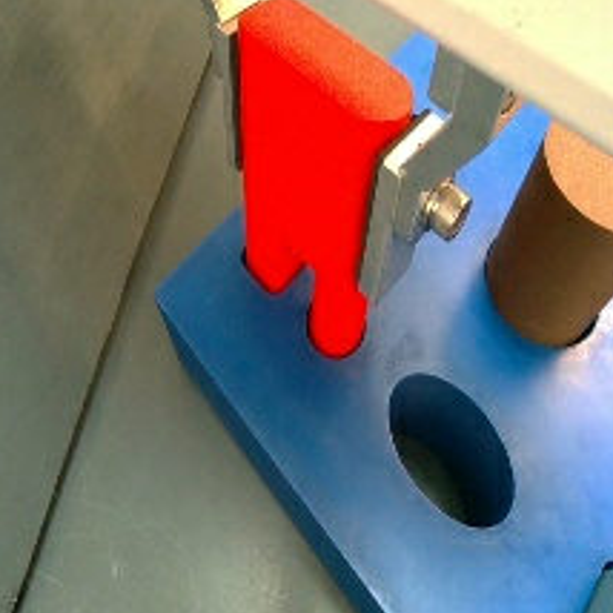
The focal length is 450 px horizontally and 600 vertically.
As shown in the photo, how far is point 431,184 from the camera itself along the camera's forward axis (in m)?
0.10

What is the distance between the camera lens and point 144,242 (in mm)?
243

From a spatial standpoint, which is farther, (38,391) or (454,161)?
(38,391)

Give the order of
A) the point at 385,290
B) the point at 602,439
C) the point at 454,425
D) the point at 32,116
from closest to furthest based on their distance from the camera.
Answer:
the point at 385,290
the point at 602,439
the point at 454,425
the point at 32,116

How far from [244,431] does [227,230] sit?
2.53 inches

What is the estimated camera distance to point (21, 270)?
0.19 meters

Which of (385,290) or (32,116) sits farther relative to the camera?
(32,116)

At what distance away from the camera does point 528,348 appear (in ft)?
0.55

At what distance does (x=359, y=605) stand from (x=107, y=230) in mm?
171

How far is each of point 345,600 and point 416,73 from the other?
18.7 cm

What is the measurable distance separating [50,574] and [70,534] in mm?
13

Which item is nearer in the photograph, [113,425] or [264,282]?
[264,282]

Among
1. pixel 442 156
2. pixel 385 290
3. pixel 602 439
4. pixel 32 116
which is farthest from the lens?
pixel 32 116

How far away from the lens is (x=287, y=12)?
0.12m

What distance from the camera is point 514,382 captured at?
0.16 meters

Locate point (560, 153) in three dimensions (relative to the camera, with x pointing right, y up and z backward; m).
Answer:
(0.076, 0.035, -0.137)

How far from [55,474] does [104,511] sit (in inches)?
0.94

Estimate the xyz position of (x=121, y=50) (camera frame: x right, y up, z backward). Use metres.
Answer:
(-0.103, 0.107, -0.241)

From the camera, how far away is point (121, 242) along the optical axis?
0.23 m

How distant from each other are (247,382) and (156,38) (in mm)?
185

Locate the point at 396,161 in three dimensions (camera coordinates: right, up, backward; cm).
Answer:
(2.0, 2.5, -10.3)

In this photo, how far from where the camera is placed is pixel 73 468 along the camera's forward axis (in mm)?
195

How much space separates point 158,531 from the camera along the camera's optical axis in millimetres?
186
